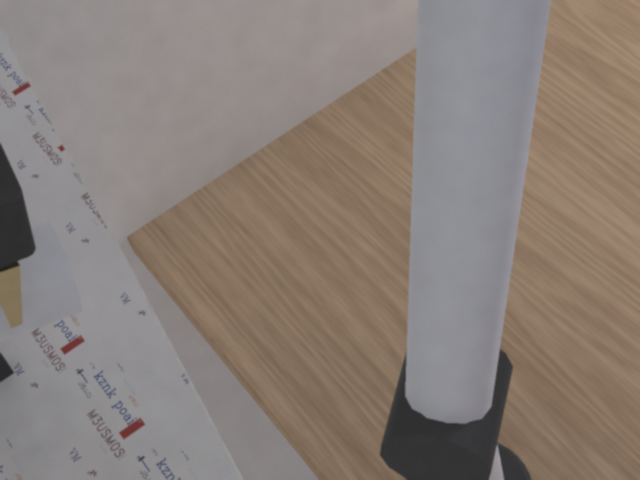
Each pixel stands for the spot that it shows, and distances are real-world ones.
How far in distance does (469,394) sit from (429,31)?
0.315 m

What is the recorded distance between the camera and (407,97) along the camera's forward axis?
1310 millimetres

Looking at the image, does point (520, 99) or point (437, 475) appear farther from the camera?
point (437, 475)

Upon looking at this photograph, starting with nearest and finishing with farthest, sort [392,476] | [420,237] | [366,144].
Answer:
[420,237], [392,476], [366,144]

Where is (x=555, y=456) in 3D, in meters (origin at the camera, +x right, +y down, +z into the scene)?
(0.191, 0.176, 1.029)

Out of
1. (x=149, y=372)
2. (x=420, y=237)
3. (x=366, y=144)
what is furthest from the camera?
(x=149, y=372)

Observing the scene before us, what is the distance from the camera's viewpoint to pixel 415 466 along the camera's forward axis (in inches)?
34.54

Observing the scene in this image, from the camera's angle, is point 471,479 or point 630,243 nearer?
point 471,479

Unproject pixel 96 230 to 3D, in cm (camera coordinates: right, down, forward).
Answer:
(-40.2, -1.7, 228.0)

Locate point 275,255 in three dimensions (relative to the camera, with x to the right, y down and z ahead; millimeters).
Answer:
(-43, 15, 1217)

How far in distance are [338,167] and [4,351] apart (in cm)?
107.4

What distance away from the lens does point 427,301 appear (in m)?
0.736

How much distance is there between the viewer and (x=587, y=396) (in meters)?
1.056

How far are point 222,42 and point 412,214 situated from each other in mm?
543

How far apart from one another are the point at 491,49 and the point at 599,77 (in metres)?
0.750

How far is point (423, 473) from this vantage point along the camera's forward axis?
2.896ft

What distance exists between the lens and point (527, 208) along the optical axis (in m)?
1.190

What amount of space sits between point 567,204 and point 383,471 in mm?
316

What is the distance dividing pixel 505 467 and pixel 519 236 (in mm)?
258

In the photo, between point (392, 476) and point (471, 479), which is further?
point (392, 476)

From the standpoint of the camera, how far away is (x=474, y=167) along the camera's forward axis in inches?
24.54

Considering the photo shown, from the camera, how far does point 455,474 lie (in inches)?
34.28

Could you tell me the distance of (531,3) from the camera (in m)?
0.542
